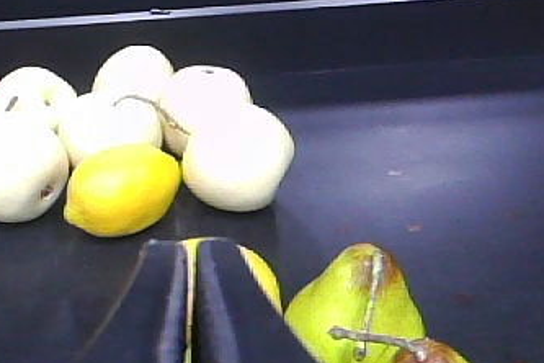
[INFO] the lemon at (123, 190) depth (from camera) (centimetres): 57.7
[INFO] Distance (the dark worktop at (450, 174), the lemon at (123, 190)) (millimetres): 268
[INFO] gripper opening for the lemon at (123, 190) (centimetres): 8.3
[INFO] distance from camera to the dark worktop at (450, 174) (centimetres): 65.2
